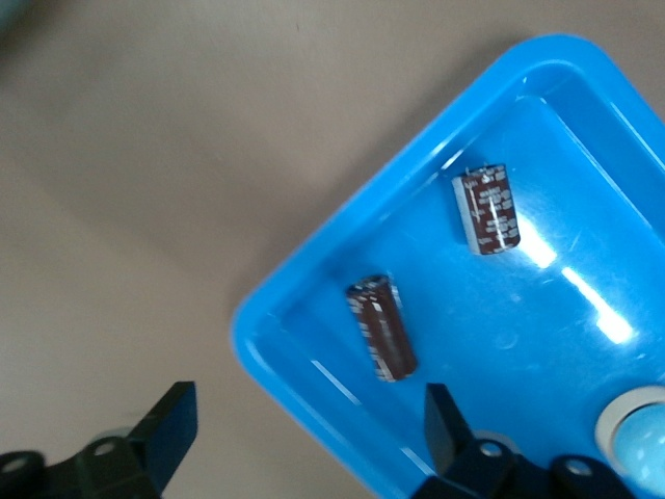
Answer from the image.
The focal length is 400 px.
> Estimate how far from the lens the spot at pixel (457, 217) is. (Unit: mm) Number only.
248
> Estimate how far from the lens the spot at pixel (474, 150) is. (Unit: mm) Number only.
238
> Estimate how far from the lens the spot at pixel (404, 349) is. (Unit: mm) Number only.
245
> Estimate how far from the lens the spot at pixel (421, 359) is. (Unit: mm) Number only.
273
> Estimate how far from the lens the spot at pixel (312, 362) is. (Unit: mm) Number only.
279
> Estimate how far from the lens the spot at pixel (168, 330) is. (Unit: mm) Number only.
288
